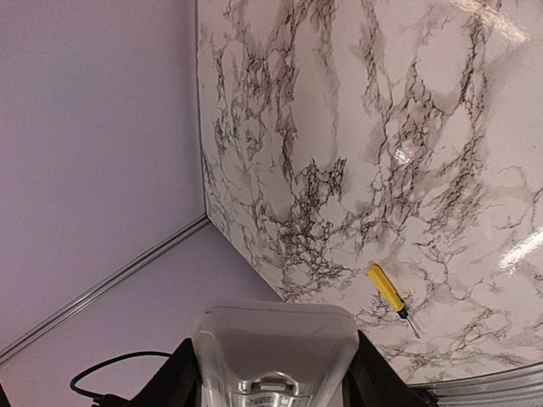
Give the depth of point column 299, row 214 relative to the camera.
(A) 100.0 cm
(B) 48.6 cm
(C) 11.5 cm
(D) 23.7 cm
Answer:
(B) 48.6 cm
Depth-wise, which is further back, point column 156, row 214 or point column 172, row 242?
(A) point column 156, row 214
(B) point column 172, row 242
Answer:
(B) point column 172, row 242
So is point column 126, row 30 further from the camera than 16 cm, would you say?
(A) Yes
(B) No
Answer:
(A) Yes
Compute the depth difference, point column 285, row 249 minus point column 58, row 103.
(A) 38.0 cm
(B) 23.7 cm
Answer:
(B) 23.7 cm
